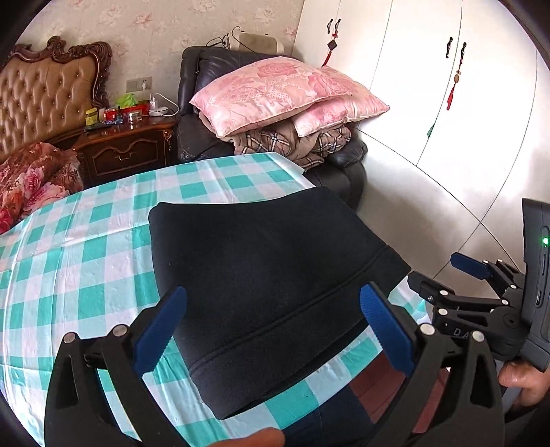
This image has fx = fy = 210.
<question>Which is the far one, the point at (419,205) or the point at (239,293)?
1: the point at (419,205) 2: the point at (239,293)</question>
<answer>1</answer>
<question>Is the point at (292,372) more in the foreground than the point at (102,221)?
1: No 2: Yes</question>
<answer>2</answer>
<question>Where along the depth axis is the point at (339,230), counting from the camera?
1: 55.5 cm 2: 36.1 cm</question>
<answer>2</answer>
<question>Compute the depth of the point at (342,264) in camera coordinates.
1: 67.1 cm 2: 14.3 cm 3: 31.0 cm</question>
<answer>3</answer>
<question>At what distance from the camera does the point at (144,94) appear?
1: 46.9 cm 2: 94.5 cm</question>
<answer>2</answer>
